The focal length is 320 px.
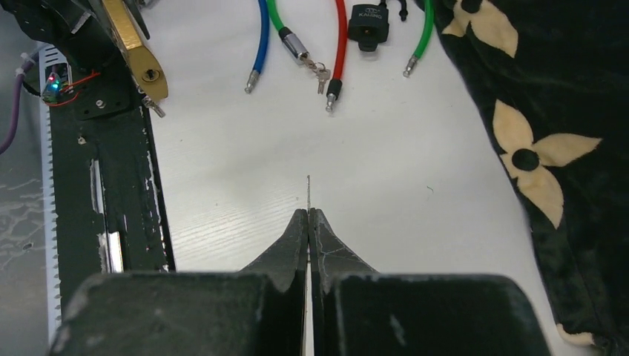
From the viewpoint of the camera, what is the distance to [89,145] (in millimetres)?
396

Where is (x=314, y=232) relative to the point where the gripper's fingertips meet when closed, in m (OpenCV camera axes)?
(0.002, 0.002, -0.038)

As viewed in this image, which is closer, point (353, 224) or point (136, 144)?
point (353, 224)

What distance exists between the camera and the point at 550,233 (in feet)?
1.131

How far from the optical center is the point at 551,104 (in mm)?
342

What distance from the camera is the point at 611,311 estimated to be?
12.74 inches

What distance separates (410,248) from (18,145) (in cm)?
49.3

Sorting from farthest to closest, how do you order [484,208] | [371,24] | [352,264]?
1. [371,24]
2. [484,208]
3. [352,264]

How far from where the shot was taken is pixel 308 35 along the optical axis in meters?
0.462

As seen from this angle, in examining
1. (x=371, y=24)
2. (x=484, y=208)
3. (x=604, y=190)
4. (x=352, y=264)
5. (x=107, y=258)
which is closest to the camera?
(x=352, y=264)

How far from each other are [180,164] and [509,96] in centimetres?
41.4

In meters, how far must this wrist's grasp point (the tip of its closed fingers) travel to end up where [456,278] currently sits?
0.116

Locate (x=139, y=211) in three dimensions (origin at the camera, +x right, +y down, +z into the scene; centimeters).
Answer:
(-20.2, 3.7, 37.1)

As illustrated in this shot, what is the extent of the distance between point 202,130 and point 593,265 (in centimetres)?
46.8

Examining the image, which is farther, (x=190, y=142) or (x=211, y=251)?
(x=190, y=142)

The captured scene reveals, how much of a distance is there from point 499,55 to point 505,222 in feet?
0.638

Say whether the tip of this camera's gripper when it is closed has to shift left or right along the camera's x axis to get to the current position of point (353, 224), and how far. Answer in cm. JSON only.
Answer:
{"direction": "right", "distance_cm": 4.8}

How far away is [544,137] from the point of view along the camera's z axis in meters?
0.367

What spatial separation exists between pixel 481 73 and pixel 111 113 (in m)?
0.478

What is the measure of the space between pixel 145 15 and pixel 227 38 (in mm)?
135

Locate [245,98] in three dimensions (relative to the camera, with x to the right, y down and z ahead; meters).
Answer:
(-0.090, -0.108, 0.426)

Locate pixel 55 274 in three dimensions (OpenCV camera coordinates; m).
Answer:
(-0.279, 0.103, 0.344)

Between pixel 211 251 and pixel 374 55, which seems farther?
pixel 374 55

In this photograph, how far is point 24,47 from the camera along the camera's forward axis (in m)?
0.453

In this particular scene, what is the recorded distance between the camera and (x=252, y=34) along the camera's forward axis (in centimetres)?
46.3

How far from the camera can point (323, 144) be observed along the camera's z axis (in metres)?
0.402

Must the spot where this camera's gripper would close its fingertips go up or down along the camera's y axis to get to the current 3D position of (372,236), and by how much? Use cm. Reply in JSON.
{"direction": "down", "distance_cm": 4.9}
